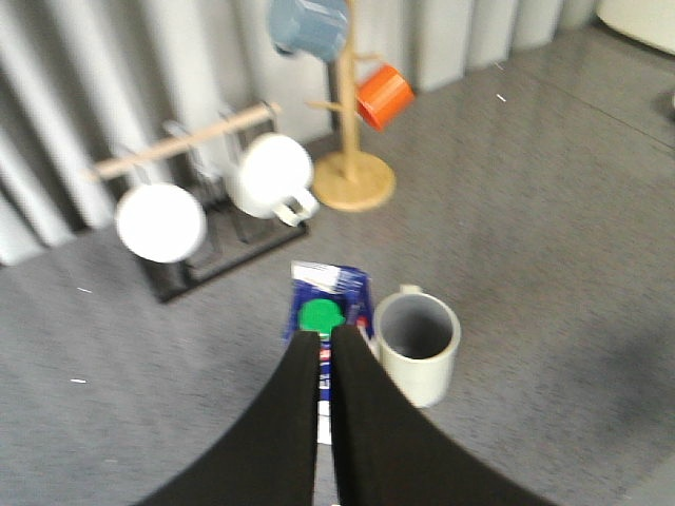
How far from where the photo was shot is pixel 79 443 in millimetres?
545

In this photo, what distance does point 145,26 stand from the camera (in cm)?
65.5

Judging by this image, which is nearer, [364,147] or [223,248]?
[223,248]

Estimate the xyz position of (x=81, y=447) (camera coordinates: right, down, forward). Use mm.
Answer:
(-267, 227, 542)

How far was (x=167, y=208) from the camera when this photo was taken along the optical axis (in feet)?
1.87

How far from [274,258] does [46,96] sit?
343 mm

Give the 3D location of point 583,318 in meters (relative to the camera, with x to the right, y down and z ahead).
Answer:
(0.292, 0.106, 0.620)

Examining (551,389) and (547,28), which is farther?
(547,28)

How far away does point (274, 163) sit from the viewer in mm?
615

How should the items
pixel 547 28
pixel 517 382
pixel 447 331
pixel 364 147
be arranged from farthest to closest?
1. pixel 547 28
2. pixel 364 147
3. pixel 517 382
4. pixel 447 331

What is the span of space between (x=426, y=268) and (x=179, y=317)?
32.7cm

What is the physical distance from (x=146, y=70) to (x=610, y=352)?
0.67 m

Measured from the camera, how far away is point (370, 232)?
29.51 inches

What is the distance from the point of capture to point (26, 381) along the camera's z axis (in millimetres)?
598

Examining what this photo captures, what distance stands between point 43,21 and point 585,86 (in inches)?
34.14

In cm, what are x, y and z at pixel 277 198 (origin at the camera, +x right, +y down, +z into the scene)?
(-7.2, -3.7, 62.2)

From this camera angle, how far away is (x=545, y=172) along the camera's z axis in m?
0.80

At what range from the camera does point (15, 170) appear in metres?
0.66

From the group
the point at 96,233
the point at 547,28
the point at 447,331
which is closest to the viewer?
the point at 447,331

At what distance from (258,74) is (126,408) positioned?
49.0cm

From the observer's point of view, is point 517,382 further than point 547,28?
No

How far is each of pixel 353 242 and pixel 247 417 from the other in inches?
26.01

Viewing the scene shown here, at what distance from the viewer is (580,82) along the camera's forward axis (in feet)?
3.16
